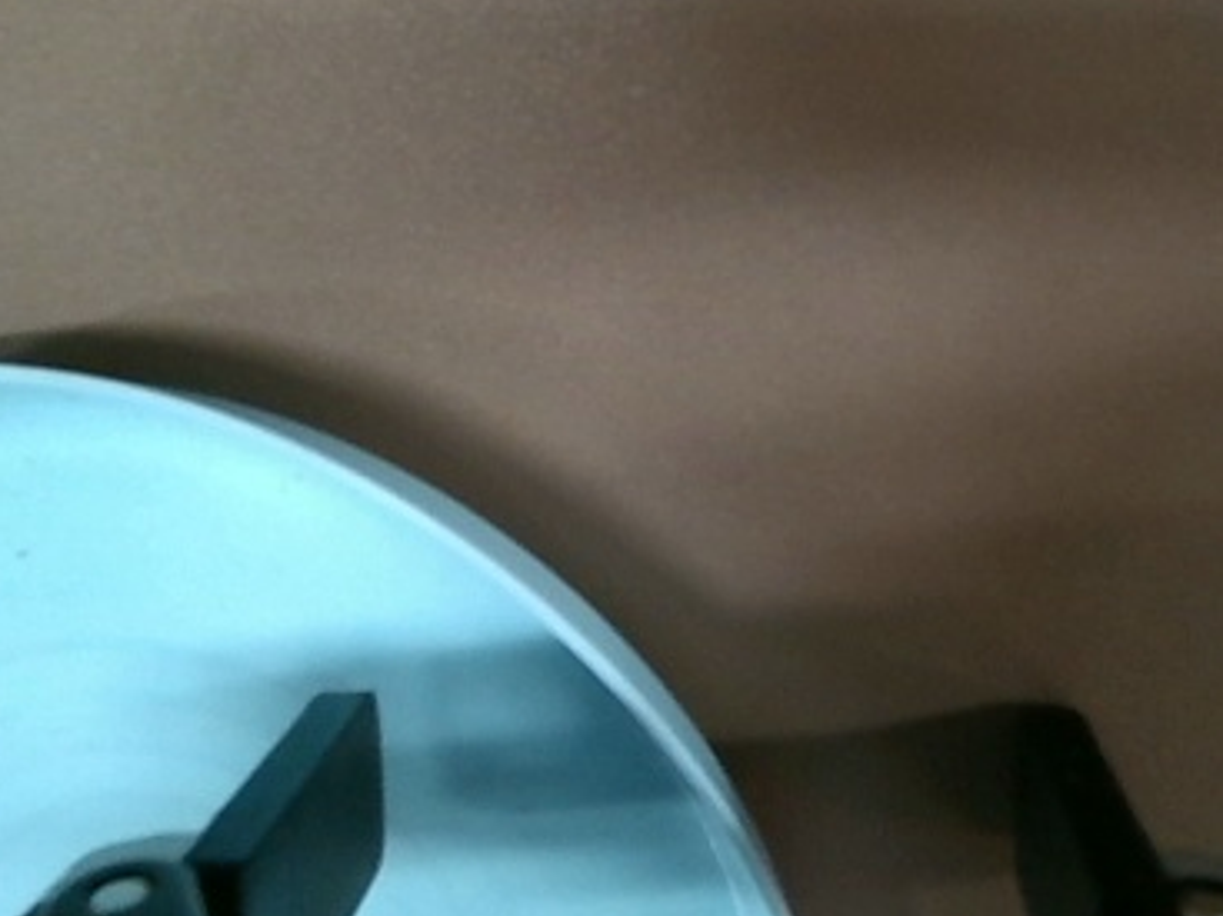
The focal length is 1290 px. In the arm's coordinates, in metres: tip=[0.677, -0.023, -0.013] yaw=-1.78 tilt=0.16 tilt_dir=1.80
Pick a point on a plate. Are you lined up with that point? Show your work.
Plate: at (31, 607)
Where the gripper would land: (706, 751)
Offset right in the picture ≈ -0.081 m
Offset up in the picture ≈ 0.022 m
Picture right, in the arm's axes = (cos(yaw), sin(yaw)) = (cos(-1.78), sin(-1.78)) = (-0.208, -0.978)
Picture up, in the arm's axes = (-sin(yaw), cos(yaw)) = (0.978, -0.208)
Move = offset right × picture right + offset up × picture up = -0.081 × (-0.208, -0.978) + 0.022 × (0.978, -0.208) = (0.038, 0.075) m
Goal = tip + move = (0.677, -0.023) + (0.038, 0.075) = (0.715, 0.052) m
Distance to move = √(0.038² + 0.075²) = 0.084 m
Lined up (within 0.02 m)? 0.084 ≥ 0.02, so no
